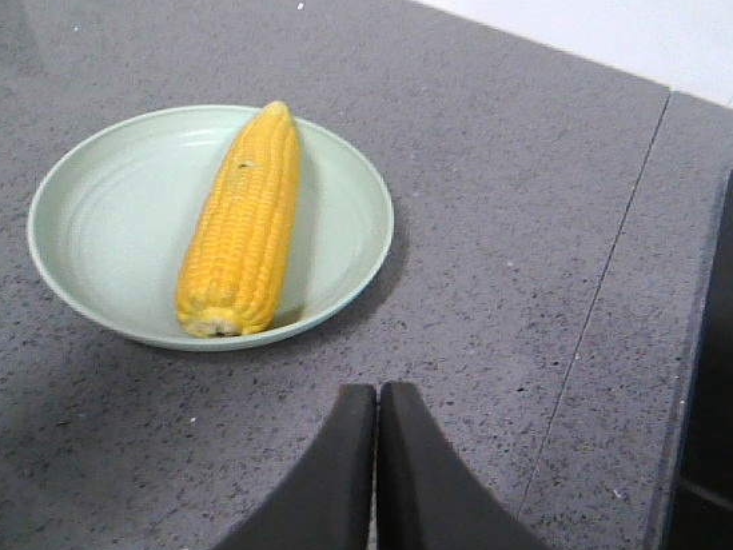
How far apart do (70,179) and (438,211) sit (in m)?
0.221

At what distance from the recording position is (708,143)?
52.6 centimetres

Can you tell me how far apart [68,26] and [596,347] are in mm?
466

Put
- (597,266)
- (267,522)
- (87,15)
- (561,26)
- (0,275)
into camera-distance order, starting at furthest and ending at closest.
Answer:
(561,26) → (87,15) → (597,266) → (0,275) → (267,522)

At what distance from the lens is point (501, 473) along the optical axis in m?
0.306

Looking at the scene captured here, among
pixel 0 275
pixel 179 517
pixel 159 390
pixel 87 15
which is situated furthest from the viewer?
pixel 87 15

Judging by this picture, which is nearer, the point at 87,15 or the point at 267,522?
the point at 267,522

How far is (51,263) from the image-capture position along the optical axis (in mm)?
335

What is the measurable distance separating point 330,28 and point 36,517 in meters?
0.452

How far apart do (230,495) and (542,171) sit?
314mm

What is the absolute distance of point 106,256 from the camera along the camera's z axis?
362 mm

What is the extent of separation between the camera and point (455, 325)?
363 millimetres

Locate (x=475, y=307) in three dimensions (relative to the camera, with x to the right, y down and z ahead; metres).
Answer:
(0.063, 0.019, 0.375)

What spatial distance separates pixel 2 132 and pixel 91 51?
0.114 meters

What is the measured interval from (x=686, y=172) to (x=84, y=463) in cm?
44.6

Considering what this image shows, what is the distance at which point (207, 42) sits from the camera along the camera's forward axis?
54.0 cm

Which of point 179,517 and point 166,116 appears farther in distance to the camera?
point 166,116

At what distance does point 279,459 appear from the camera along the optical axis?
29.8 centimetres

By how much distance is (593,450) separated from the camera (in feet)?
1.051

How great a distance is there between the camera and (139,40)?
0.528 metres

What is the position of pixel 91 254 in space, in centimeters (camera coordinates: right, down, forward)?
(-14.8, -1.1, 36.0)

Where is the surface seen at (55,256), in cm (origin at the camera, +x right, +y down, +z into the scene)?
(-15.8, -0.9, 34.2)

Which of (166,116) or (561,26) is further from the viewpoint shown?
(561,26)
